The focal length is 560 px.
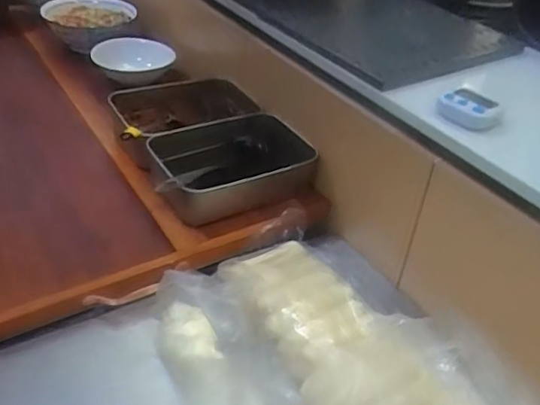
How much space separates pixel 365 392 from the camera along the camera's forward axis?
19.46 inches

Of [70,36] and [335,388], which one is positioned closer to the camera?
[335,388]

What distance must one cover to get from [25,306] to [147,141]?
0.846ft

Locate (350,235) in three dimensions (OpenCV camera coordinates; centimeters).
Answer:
(12.8, 5.3, 89.8)

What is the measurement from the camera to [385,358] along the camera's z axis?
1.633ft

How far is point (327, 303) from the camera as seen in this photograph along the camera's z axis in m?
0.62

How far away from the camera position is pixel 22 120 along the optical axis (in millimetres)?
832

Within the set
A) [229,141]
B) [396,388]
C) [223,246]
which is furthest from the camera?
[229,141]

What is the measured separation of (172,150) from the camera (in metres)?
0.77

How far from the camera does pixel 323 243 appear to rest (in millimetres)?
776

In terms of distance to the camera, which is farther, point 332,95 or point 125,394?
point 332,95

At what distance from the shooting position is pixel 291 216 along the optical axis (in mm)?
721

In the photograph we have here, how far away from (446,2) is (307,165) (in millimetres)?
364

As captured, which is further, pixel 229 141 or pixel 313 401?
pixel 229 141

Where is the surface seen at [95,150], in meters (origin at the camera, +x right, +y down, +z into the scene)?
(-0.241, -0.071, 0.776)

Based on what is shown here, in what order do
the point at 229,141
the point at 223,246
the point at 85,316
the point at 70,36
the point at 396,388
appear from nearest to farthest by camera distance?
the point at 396,388 → the point at 85,316 → the point at 223,246 → the point at 229,141 → the point at 70,36

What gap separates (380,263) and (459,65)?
1.119 feet

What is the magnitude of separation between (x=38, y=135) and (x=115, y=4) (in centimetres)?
47.0

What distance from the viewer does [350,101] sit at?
85.6 cm

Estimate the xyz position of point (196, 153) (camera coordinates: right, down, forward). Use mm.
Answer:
(-104, -69, 797)

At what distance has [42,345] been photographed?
22.83 inches

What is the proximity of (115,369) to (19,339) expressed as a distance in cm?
10.5

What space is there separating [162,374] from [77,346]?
9.5 cm
